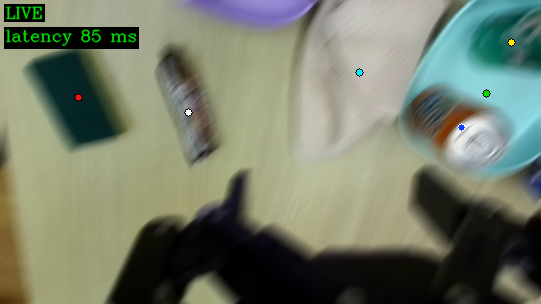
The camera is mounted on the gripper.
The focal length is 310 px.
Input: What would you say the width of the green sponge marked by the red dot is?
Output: 0.072 metres
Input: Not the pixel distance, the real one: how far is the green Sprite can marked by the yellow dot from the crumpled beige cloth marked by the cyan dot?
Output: 0.133 metres
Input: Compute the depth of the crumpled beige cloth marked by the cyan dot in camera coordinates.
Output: 0.294 metres
